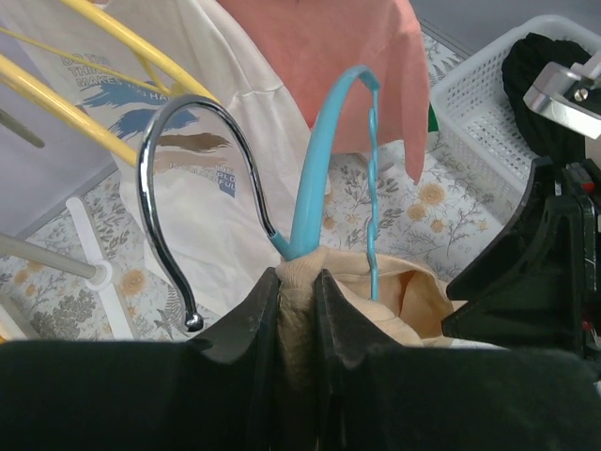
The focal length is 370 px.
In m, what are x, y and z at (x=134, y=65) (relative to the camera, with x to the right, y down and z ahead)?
(-0.187, -0.184, 0.401)

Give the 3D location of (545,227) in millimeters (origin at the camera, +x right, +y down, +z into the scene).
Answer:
(126, -1, 188)

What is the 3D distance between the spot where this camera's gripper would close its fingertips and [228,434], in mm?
93

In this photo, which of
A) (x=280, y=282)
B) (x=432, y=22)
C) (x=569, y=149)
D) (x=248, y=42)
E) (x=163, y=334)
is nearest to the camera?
(x=280, y=282)

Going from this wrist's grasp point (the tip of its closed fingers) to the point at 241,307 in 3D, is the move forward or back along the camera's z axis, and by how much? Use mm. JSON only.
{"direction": "back", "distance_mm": 49}

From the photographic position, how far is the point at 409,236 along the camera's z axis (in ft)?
1.91

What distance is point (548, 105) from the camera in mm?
183

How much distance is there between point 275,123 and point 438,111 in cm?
31.0

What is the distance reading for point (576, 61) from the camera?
0.52 metres

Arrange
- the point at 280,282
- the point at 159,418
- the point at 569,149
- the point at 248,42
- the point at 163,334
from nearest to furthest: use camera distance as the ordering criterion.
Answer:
the point at 159,418
the point at 280,282
the point at 248,42
the point at 569,149
the point at 163,334

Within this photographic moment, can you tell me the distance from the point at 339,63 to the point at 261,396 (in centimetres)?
38.4

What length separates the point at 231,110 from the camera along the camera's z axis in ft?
1.10

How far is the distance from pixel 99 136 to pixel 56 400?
10.76 inches

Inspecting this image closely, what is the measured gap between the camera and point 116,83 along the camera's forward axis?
47.0 centimetres

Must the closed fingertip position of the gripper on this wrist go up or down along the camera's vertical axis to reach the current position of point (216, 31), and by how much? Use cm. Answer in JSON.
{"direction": "up", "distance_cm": 16.6}

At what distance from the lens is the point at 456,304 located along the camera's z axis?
11.50 inches

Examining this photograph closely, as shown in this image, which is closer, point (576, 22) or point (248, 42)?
point (248, 42)

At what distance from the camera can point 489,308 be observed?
0.23 meters

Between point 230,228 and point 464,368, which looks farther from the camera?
point 230,228

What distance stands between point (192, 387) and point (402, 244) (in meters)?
0.57

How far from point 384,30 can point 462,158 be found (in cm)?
32.7

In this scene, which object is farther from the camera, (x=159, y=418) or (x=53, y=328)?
(x=53, y=328)

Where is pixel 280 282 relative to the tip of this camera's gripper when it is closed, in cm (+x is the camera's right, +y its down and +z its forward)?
(-0.4, -0.1, -2.1)

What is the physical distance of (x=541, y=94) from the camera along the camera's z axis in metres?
0.19

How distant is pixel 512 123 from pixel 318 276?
62.8 centimetres

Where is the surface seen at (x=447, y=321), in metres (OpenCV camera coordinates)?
(0.099, 0.063, 0.250)

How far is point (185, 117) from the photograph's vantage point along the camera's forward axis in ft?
1.61
